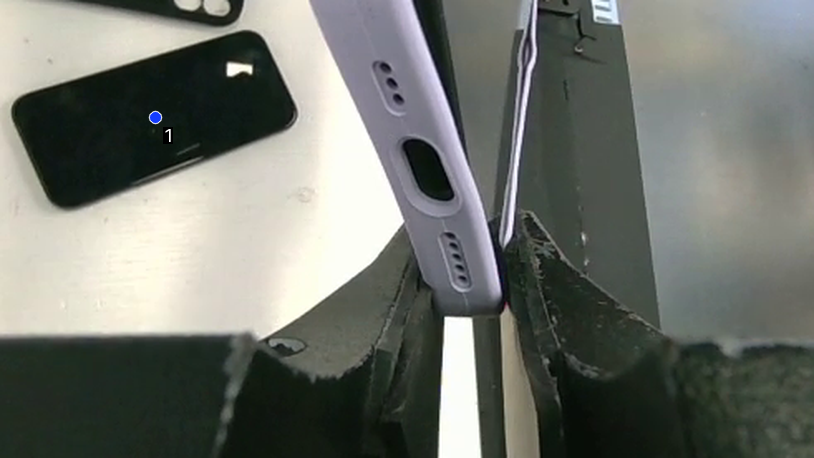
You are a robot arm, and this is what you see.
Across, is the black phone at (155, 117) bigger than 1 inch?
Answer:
Yes
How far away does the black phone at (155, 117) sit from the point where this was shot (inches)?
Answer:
It's roughly 15.3 inches from the lens.
